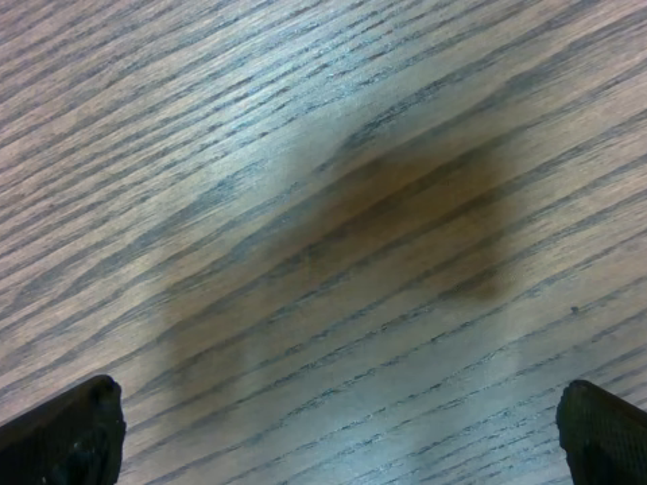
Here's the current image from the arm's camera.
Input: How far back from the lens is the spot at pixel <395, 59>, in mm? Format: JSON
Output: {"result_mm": 110}
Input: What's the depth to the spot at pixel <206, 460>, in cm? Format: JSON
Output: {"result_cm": 13.9}
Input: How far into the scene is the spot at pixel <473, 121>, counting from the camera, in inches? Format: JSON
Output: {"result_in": 4.4}
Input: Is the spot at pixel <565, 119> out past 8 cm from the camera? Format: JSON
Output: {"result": true}
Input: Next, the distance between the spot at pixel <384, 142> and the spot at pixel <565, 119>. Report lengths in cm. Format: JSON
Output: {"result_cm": 4.7}
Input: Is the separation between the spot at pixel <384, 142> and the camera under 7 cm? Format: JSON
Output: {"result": false}
